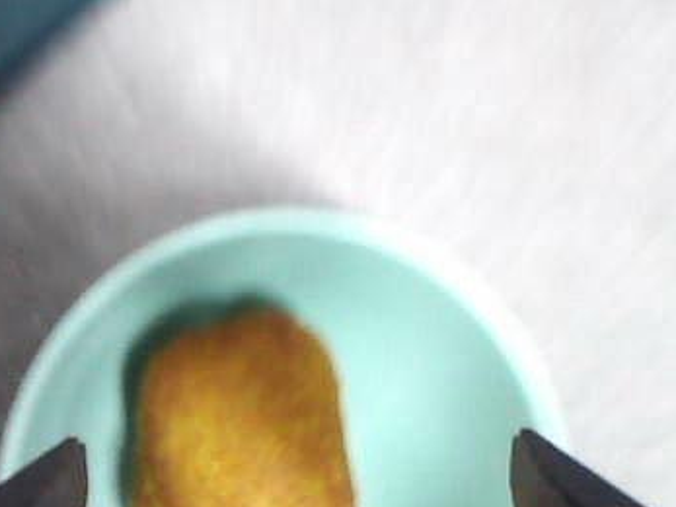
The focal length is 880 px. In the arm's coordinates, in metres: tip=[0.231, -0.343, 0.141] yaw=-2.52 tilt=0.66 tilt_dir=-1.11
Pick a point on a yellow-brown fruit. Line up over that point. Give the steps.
Yellow-brown fruit: pixel (242, 459)
Going straight down, the gripper lands at: (266, 479)
Error right in the picture ≈ -0.006 m
Error up in the picture ≈ 0.004 m
Picture right, in the arm's axes = (cos(yaw), sin(yaw)) = (cos(-2.52), sin(-2.52)) = (-0.813, -0.582)
Picture up, in the arm's axes = (-sin(yaw), cos(yaw)) = (0.582, -0.813)
Move = error right × picture right + error up × picture up = -0.006 × (-0.813, -0.582) + 0.004 × (0.582, -0.813) = (0.007, 0.000) m
New position = tip + move = (0.231, -0.343) + (0.007, 0.000) = (0.238, -0.343) m
Distance to move = √(0.007² + 0.000²) = 0.007 m
Lined up before the move (within 0.02 m)? 0.007 < 0.02, so yes
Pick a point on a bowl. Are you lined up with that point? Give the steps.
Bowl: pixel (445, 283)
Going straight down, the gripper lands at: (266, 479)
Error right in the picture ≈ 0.041 m
Error up in the picture ≈ 0.044 m
Picture right, in the arm's axes = (cos(yaw), sin(yaw)) = (cos(-2.52), sin(-2.52)) = (-0.813, -0.582)
Picture up, in the arm's axes = (-sin(yaw), cos(yaw)) = (0.582, -0.813)
Move = error right × picture right + error up × picture up = 0.041 × (-0.813, -0.582) + 0.044 × (0.582, -0.813) = (-0.008, -0.060) m
New position = tip + move = (0.231, -0.343) + (-0.008, -0.060) = (0.223, -0.403) m
Distance to move = √((-0.008)² + (-0.060)²) = 0.061 m
Lined up (within 0.02 m)? 0.061 ≥ 0.02, so no
